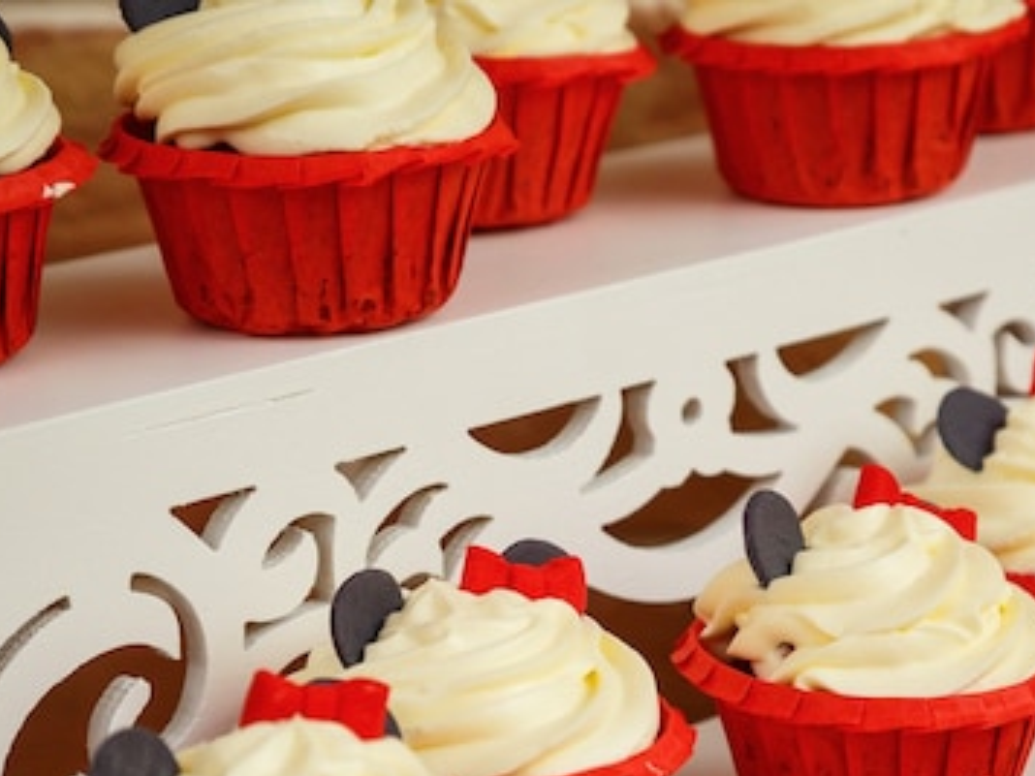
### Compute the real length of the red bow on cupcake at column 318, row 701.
I'd guess 2.1 cm.

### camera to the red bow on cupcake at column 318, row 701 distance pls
I'd say 64.4 cm.

